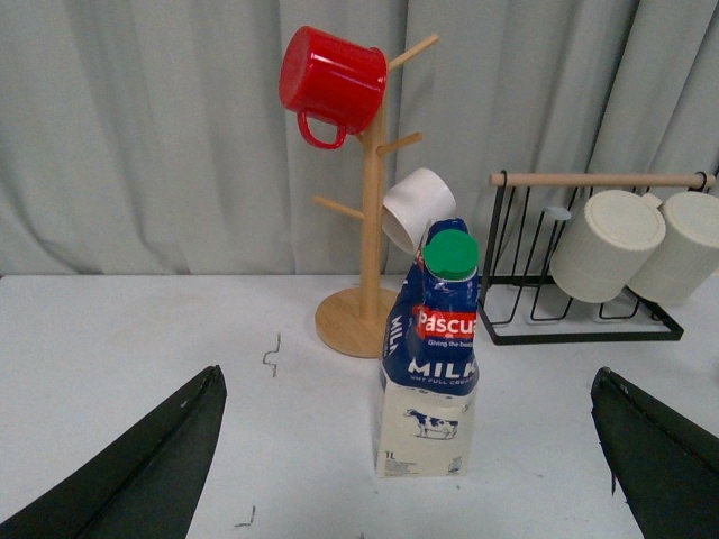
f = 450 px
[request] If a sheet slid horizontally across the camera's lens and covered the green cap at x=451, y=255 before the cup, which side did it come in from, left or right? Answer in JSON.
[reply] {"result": "right"}
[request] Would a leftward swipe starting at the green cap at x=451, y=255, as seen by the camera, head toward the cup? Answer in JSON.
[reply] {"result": "yes"}
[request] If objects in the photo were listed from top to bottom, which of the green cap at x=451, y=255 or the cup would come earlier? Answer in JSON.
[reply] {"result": "the cup"}
